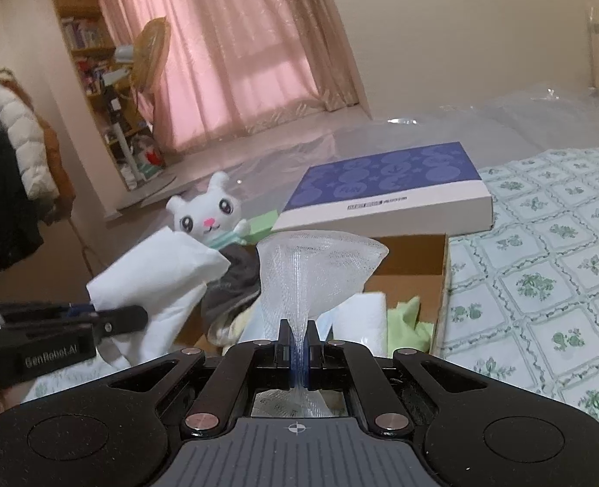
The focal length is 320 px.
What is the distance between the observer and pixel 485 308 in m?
0.33

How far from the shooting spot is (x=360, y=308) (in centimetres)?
33.3

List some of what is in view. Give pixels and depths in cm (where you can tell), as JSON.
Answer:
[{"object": "sheer white mesh bag", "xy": [319, 263]}, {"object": "white cloth", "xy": [154, 280], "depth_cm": 21.5}]

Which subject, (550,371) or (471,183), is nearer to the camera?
(550,371)

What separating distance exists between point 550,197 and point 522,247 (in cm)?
16.1

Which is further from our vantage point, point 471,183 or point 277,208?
point 277,208

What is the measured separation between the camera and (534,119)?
74.0 centimetres

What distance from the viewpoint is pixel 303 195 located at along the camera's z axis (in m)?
0.61

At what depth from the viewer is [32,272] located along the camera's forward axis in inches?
42.97

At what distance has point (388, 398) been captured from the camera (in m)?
0.06

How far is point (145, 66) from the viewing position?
4.482ft

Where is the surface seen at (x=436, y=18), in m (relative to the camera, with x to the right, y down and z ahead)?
(0.545, -0.892, 0.971)

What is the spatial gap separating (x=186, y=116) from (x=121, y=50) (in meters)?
0.72

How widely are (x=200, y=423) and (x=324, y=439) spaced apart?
2.4 centimetres

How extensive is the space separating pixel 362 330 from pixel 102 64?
2.43 meters

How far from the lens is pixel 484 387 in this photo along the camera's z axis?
0.07 m

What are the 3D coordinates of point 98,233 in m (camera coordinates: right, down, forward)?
(-1.096, -0.061, 1.532)

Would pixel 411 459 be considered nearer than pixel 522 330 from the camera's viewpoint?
Yes
